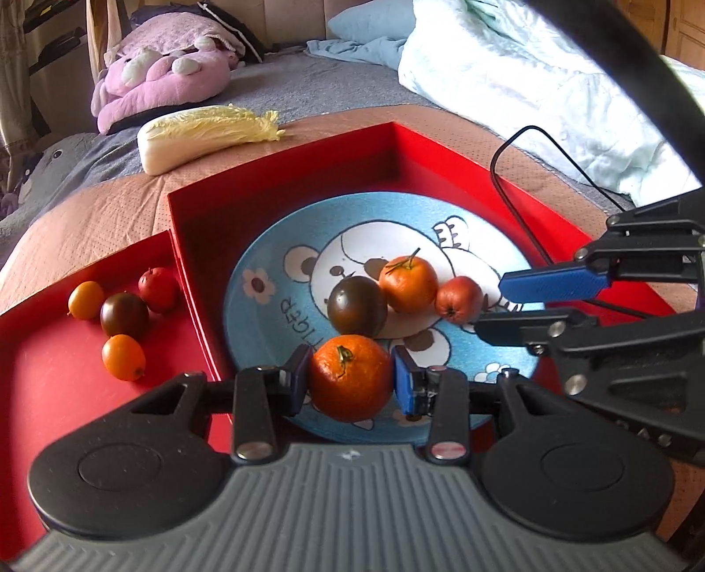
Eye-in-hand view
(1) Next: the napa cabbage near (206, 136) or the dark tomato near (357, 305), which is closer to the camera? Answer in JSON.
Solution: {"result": "dark tomato"}
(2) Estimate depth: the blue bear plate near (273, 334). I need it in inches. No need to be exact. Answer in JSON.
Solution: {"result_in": 8}
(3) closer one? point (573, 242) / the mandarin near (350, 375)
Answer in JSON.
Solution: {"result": "mandarin near (350, 375)"}
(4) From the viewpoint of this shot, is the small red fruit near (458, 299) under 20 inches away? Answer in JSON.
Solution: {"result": true}
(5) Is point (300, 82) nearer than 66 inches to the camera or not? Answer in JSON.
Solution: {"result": true}
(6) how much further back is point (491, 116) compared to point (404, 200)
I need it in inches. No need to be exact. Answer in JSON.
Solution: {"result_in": 7}
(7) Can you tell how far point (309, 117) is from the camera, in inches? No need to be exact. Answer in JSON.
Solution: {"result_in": 19}
